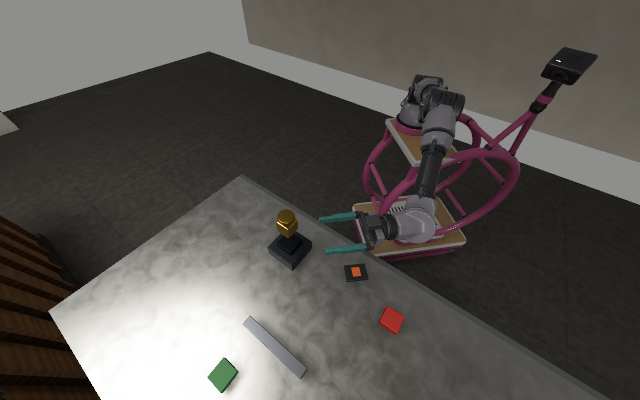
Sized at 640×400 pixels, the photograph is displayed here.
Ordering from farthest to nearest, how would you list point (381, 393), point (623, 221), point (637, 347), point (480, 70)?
point (480, 70) → point (623, 221) → point (637, 347) → point (381, 393)

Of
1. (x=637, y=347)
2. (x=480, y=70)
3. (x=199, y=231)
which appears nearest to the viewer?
(x=199, y=231)

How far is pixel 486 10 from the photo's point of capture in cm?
268.8

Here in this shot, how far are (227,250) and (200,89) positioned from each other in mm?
3668

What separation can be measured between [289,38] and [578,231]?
5.153 meters

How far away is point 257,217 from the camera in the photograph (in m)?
0.976

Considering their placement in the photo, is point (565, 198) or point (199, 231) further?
point (565, 198)

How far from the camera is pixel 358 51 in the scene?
150.85 inches

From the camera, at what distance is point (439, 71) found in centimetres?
333.2

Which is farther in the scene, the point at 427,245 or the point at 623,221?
the point at 623,221

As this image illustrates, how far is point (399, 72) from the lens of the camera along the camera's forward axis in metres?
3.657

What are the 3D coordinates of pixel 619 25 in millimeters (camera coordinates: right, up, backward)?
(2971, 1731, -2230)

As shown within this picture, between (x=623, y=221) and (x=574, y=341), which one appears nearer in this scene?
(x=574, y=341)

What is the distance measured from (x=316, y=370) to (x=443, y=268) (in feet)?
4.857

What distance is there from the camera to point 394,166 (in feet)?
8.264

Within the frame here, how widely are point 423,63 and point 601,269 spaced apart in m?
3.136

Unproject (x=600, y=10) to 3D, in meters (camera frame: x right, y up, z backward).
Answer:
(2.796, 1.889, -2.241)

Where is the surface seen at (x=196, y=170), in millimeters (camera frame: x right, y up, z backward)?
(-1304, 312, -2374)

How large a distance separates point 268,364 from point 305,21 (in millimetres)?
5022

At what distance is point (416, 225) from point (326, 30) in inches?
178.41

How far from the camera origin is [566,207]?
2207 mm

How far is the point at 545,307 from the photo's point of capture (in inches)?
62.61

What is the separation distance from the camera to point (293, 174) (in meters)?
2.382
